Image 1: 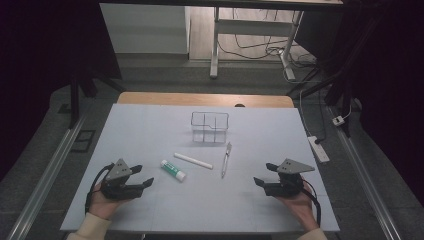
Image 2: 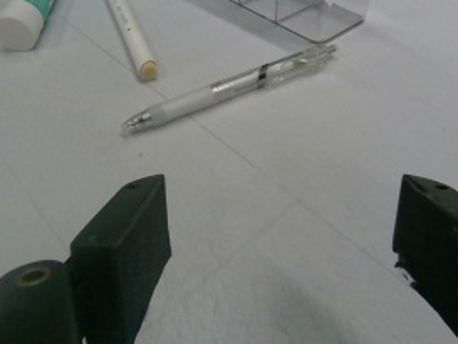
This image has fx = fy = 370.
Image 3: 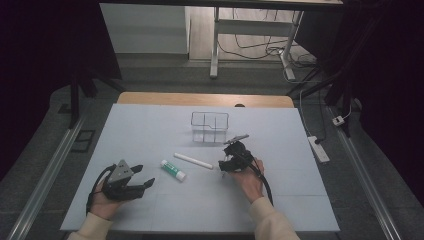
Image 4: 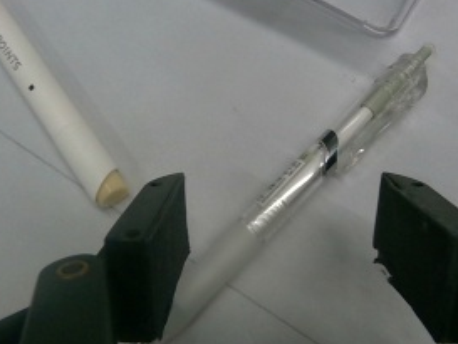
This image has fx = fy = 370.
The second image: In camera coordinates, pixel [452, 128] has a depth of 19.9cm.
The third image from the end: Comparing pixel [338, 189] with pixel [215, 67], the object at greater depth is pixel [215, 67].
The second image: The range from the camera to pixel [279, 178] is 18.1cm.
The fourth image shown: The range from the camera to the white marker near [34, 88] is 12.9cm.
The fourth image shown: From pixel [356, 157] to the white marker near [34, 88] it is 11.5cm.
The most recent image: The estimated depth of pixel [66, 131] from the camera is 12.4cm.
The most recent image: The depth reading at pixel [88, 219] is 12.7cm.
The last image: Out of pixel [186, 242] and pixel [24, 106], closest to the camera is pixel [186, 242].
